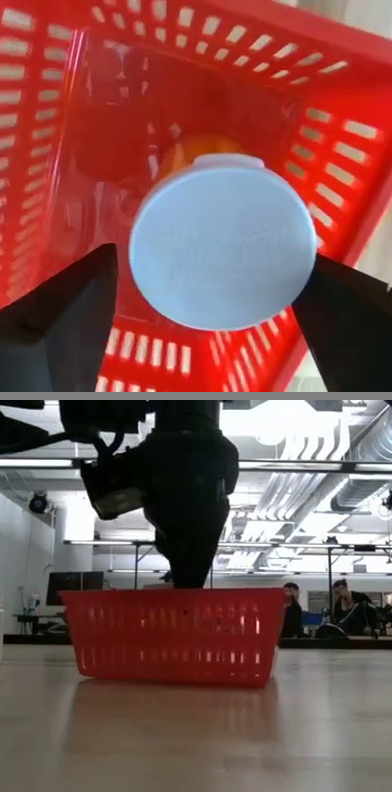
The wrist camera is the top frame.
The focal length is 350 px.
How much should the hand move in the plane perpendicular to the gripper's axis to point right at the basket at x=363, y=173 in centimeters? right by 4.3; up by 2.7
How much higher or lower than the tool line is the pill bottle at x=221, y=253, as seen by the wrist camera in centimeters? up by 1.6
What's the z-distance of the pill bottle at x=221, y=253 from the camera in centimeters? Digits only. 8.0
